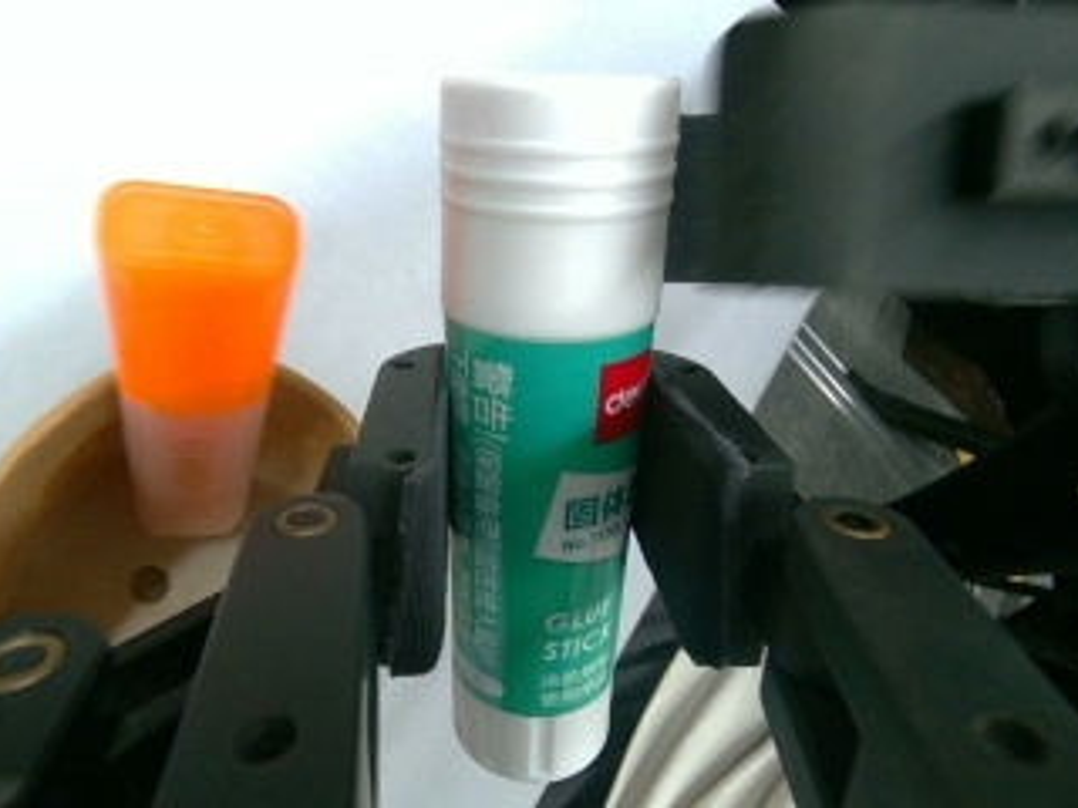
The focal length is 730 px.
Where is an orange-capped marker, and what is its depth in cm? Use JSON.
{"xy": [197, 247], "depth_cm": 9.1}
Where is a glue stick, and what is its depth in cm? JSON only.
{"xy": [554, 143], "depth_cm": 6.5}
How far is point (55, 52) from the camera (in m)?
0.22
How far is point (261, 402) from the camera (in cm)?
12.9
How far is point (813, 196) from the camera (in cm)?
6.1
